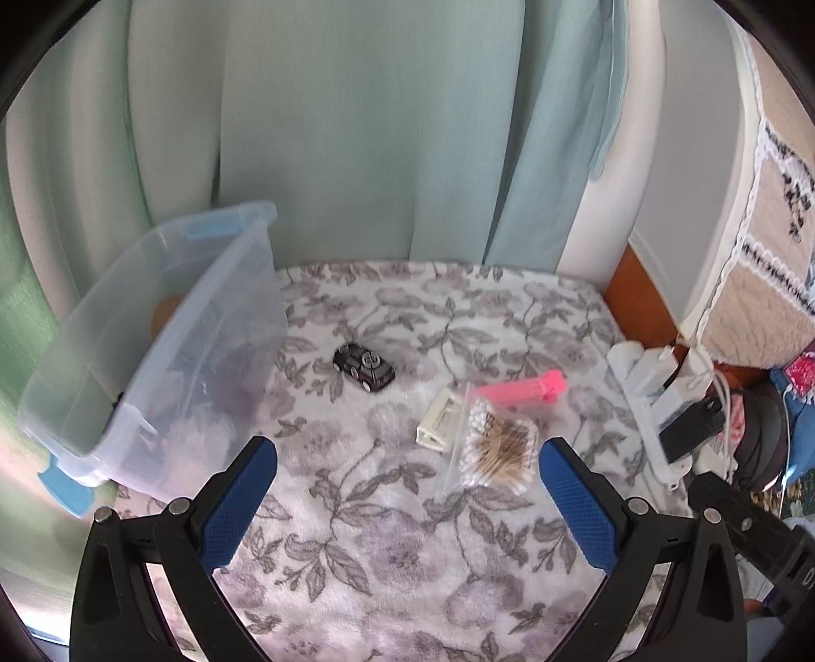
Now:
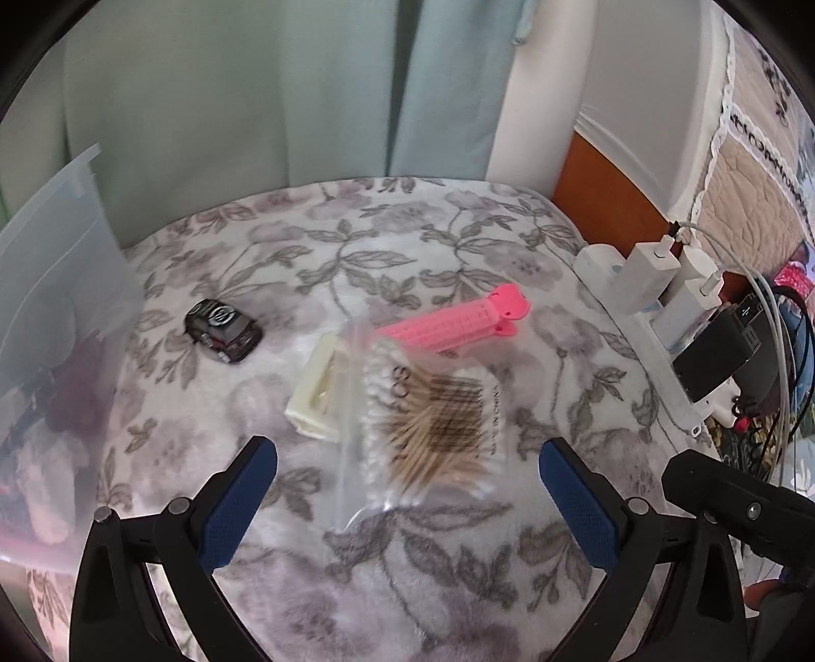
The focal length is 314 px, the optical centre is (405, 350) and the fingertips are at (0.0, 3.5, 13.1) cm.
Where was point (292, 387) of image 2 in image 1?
[417, 414]
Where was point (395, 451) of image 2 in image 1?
[481, 456]
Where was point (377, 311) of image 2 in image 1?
[471, 374]
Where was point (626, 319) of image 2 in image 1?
[634, 400]
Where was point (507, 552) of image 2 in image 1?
[526, 530]
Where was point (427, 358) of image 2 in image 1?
[501, 409]
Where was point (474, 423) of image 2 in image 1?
[522, 450]
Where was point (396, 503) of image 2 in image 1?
[476, 482]
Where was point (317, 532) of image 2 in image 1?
[419, 501]
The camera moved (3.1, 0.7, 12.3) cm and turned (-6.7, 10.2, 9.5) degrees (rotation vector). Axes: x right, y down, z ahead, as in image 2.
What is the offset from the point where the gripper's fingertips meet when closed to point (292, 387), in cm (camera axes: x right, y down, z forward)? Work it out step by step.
In image 1: (417, 414)
Lens distortion: small
Corrected for the turn = (417, 414) rotated by (6.7, -10.2, -9.5) degrees = (369, 379)
Shift in x = 369 - 292 = 77 px
Pixels from centre = 369 - 405 = -36 px
Depth = (focal length × move right - pixels from centre × move ahead) / shift = (314 × 3.1 - (-36) × 12.3) / 77 = (973.4 - (-442.8)) / 77 = 1416.2 / 77 = 18.4 cm
Right of the camera ≈ -6.9 cm
Down from the camera ≈ 2.3 cm
Offset = (right, down, depth) - fingertips = (-6.9, 2.3, 18.4) - (0.0, 3.5, 13.1) = (-6.9, -1.2, 5.3) cm
Is that point where the fingertips would close? no
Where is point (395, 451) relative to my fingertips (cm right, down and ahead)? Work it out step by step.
In image 1: (481, 456)
Lens distortion: too large to triangulate
Estimated depth ≈ 11.9 cm
Right of the camera ≈ -0.4 cm
Down from the camera ≈ 4.0 cm
Offset = (right, down, depth) - fingertips = (-0.4, 4.0, 11.9) - (0.0, 3.5, 13.1) = (-0.4, 0.5, -1.2) cm
Is that point where the fingertips would close? yes
